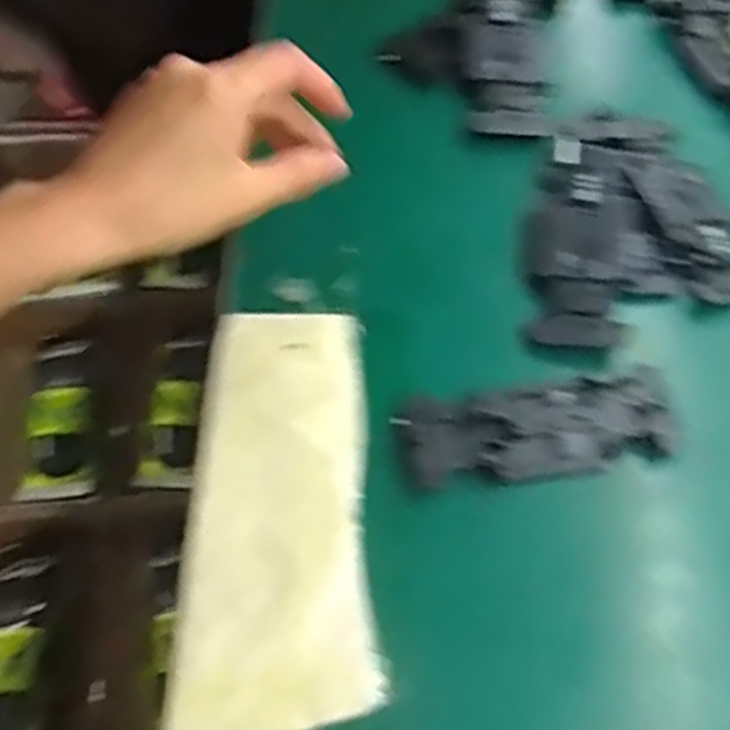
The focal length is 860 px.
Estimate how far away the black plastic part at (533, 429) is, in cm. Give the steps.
Edge pixels: (396, 453), (673, 413)
True size: about 12.8 cm
Apparent size = sqrt((673 - 396)^2 + (453 - 413)^2) = 280 px
Distance from the camera = focal length * true size / apparent size = 860 * 12.8 / 280 = 39.3 cm
